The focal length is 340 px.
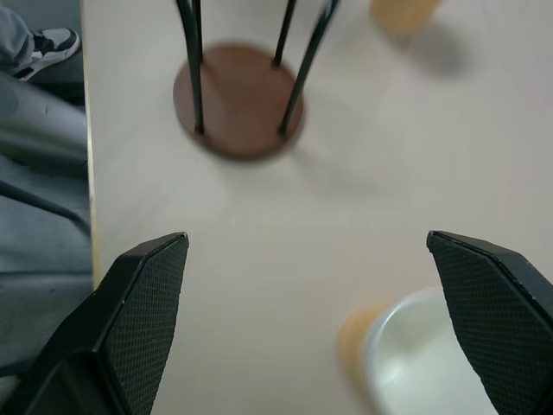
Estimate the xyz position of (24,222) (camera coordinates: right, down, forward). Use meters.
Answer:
(-0.653, 0.040, 0.890)

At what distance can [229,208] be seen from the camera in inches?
10.11

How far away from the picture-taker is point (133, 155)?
10.01 inches

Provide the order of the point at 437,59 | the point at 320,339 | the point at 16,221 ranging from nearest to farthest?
the point at 320,339, the point at 437,59, the point at 16,221

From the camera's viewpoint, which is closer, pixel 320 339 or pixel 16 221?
pixel 320 339

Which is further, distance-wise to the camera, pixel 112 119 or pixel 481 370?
pixel 112 119

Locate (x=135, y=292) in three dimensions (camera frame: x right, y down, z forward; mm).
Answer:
(-27, 17, 67)

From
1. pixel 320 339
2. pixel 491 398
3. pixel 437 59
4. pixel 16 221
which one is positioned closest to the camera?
pixel 491 398

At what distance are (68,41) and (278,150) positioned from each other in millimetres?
1088

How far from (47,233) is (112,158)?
809mm

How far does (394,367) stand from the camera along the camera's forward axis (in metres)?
0.239

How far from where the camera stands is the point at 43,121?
0.398 meters

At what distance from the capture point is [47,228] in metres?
0.898

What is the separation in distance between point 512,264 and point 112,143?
25.6 cm

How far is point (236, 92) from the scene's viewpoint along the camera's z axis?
275 millimetres

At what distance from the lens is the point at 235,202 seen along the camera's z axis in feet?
0.850

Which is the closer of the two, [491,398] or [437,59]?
[491,398]

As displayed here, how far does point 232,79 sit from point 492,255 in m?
0.246

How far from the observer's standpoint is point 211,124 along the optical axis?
264 millimetres

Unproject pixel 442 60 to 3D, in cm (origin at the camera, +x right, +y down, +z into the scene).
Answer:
(17.1, -14.7, 33.7)

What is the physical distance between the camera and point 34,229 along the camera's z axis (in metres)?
0.891

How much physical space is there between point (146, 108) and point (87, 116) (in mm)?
43

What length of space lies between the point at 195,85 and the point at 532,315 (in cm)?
20.0
